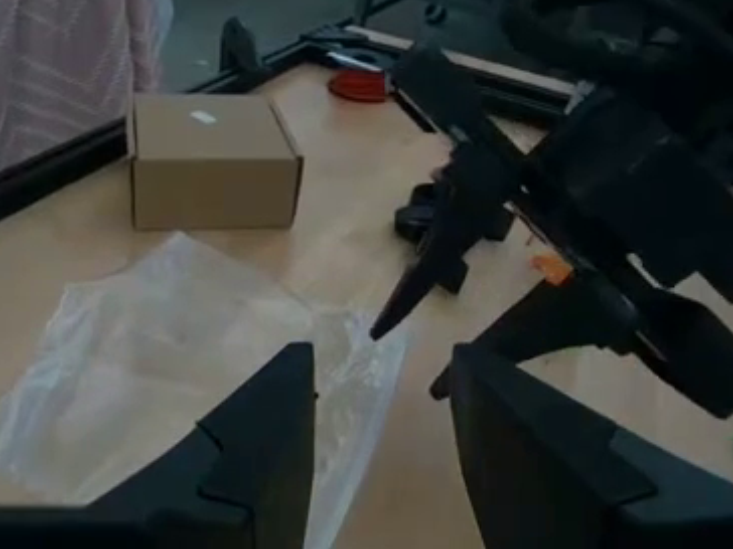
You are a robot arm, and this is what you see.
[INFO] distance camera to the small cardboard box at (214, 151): 398 millimetres
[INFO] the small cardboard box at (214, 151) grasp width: 102 millimetres
